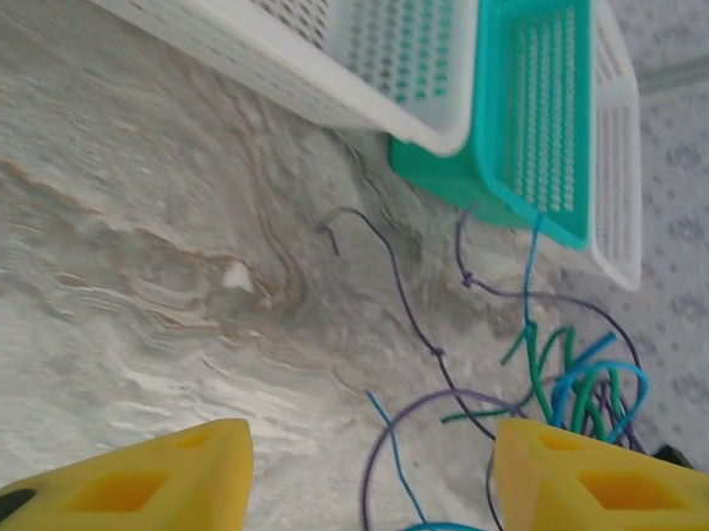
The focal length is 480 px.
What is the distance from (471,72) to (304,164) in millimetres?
131

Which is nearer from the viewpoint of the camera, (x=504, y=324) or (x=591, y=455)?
(x=591, y=455)

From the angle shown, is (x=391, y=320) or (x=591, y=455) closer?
(x=591, y=455)

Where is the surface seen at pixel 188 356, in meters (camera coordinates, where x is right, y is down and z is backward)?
(-0.094, 0.051, -0.274)

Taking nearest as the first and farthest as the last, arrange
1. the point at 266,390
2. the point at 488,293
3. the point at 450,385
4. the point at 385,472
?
the point at 266,390 → the point at 385,472 → the point at 450,385 → the point at 488,293

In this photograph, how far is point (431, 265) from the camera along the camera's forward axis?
0.465 metres

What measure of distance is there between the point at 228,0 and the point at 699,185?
765mm

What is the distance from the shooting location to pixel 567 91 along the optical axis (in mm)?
542

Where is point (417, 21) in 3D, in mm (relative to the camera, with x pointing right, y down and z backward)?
(45, -173, -338)

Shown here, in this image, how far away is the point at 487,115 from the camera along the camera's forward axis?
0.567 m

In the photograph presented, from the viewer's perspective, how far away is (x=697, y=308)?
67.2 centimetres

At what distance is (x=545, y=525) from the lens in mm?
68

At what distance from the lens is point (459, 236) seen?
1.668 ft

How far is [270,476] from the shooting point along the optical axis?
31.2 centimetres

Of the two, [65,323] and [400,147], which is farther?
[400,147]

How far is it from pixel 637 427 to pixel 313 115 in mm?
669

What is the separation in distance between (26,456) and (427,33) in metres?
0.336

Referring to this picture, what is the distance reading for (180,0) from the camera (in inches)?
6.77

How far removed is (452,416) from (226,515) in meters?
0.433

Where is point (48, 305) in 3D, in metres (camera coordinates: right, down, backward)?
(-0.141, 0.019, -0.224)

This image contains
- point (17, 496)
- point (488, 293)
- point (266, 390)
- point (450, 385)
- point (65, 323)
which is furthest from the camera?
point (488, 293)

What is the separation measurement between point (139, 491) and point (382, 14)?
361mm

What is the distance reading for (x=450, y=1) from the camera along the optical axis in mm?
328
